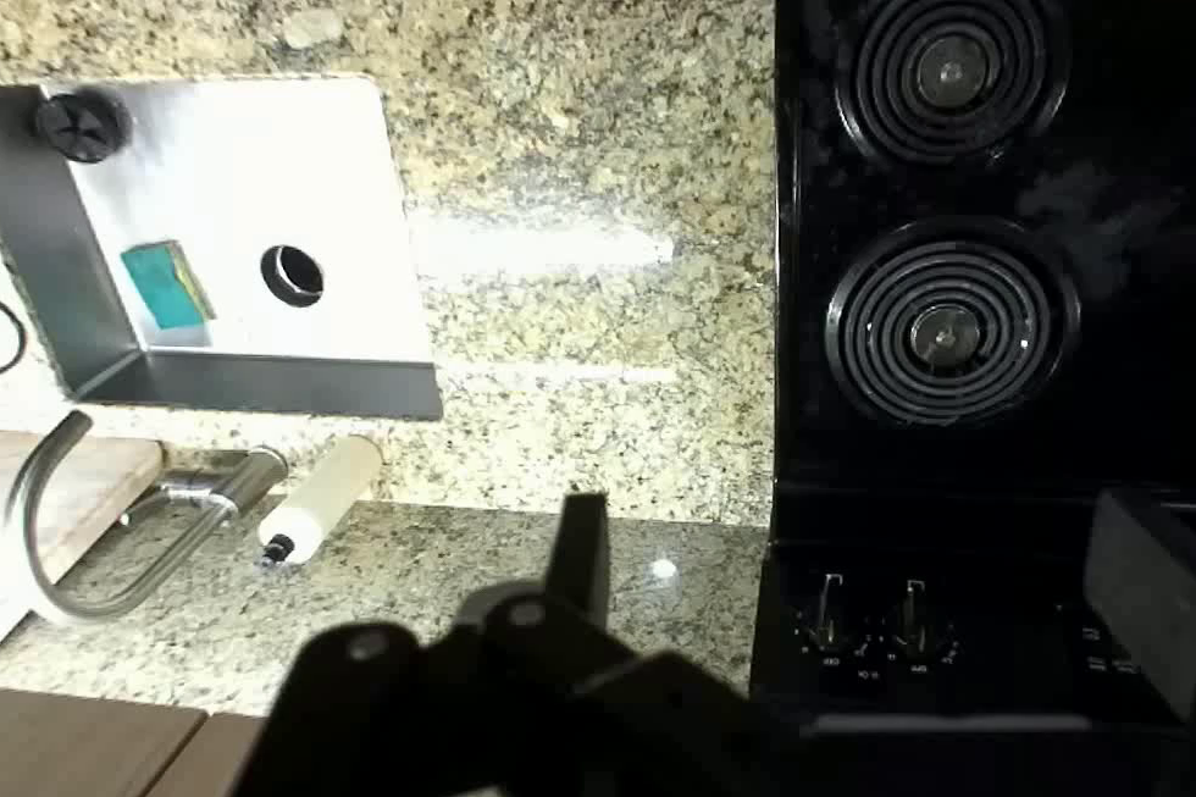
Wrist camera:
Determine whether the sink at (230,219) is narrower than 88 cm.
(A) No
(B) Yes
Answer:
(B) Yes
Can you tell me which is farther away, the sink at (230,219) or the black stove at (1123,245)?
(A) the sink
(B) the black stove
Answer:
(A) the sink
